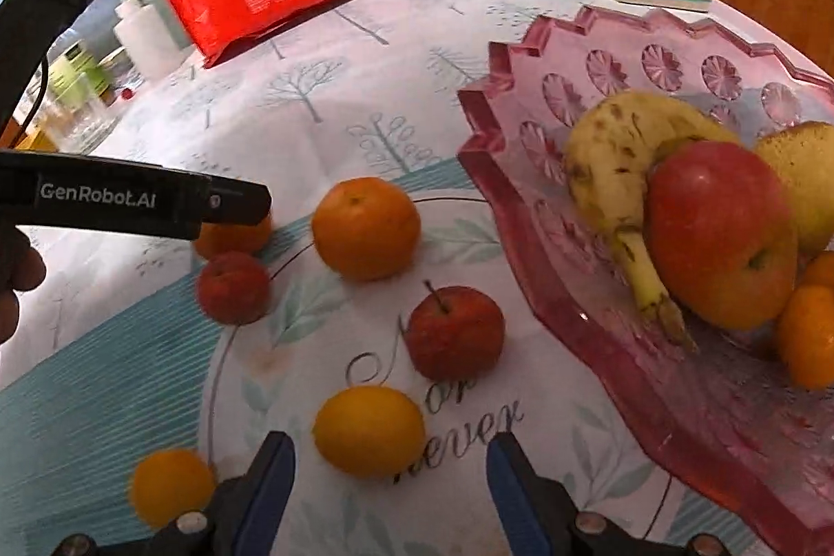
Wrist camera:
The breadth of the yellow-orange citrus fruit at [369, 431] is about four centimetres.
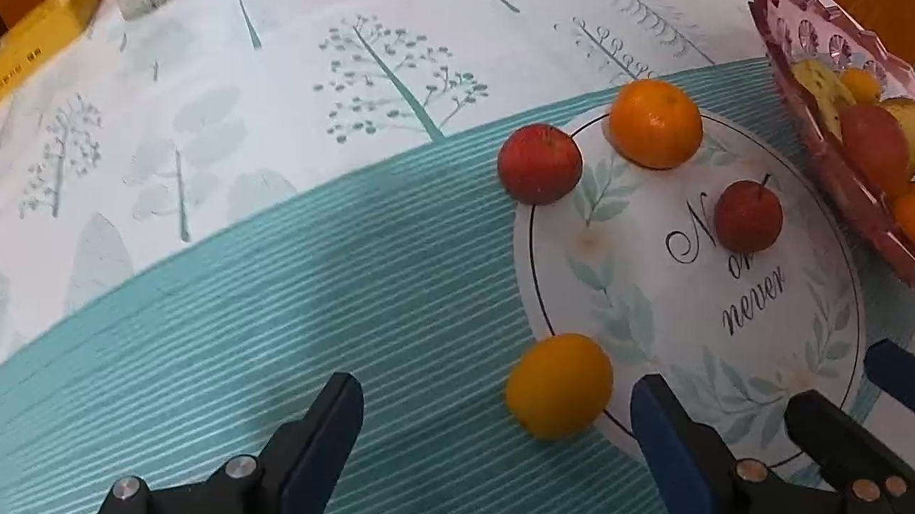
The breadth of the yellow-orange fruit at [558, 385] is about three centimetres.
